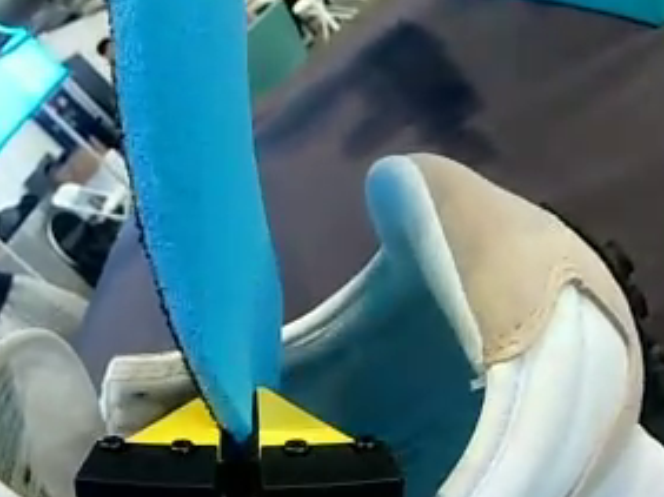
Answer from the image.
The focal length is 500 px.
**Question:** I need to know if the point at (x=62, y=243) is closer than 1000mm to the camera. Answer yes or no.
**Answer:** No.

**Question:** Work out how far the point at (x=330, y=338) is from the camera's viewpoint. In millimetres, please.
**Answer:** 143

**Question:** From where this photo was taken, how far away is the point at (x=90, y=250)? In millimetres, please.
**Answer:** 3235

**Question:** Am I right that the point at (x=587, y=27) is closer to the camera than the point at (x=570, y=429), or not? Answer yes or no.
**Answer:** No.

